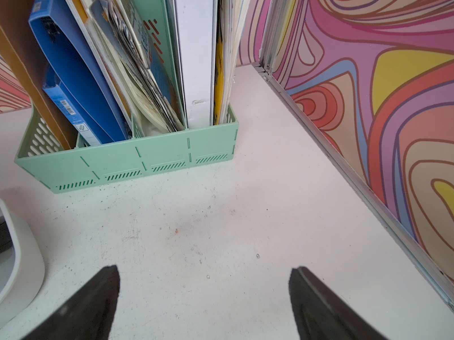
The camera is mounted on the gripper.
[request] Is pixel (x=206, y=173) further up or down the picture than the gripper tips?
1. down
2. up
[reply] 2
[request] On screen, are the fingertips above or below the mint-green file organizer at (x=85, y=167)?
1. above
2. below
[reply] 2
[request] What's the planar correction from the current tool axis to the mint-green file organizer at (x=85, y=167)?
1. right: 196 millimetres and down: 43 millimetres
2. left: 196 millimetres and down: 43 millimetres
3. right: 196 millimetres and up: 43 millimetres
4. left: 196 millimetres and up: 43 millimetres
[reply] 2
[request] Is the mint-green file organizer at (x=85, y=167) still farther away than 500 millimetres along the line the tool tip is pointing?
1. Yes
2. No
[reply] 2
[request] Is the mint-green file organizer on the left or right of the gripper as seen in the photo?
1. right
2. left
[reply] 2
